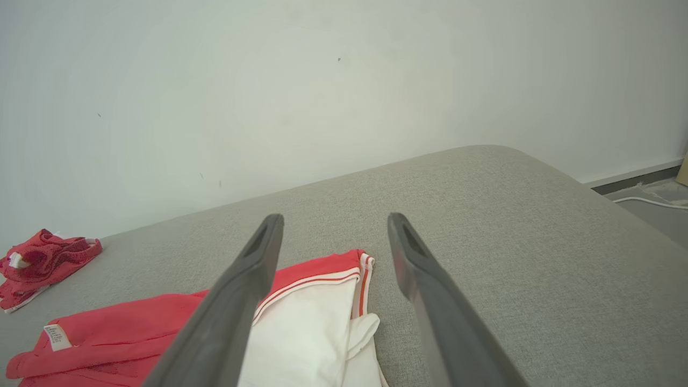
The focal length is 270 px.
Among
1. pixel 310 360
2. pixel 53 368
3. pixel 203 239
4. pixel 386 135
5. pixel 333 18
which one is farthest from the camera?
pixel 386 135

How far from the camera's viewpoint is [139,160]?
0.627 m

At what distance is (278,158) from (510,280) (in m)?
0.536

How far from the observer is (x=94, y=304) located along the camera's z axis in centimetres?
36.1

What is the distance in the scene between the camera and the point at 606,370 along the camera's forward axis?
0.539ft

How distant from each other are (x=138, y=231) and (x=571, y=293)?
70.1 centimetres

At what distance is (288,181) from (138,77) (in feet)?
1.237

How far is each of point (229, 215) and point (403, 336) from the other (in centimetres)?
37.9

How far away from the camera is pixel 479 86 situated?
1.824 feet

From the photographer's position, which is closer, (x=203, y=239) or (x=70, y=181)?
(x=203, y=239)

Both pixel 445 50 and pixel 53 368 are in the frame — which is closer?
pixel 53 368

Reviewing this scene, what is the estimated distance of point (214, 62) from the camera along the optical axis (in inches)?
20.91

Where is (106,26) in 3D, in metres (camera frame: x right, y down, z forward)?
(-0.471, -0.373, 0.493)

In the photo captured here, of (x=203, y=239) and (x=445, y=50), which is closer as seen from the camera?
(x=203, y=239)

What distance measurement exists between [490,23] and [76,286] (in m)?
0.881

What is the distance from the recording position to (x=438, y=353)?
2.40 inches

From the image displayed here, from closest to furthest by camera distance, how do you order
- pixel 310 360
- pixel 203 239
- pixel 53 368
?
pixel 310 360
pixel 53 368
pixel 203 239

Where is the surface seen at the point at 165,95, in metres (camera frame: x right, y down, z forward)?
(-0.385, -0.258, 0.558)

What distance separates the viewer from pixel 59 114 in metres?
0.569

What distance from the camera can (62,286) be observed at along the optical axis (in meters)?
0.433

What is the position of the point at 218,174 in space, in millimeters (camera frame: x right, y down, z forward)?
(-311, -99, 650)

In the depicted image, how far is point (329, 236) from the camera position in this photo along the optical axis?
349 millimetres

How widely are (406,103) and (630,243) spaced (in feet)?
1.486
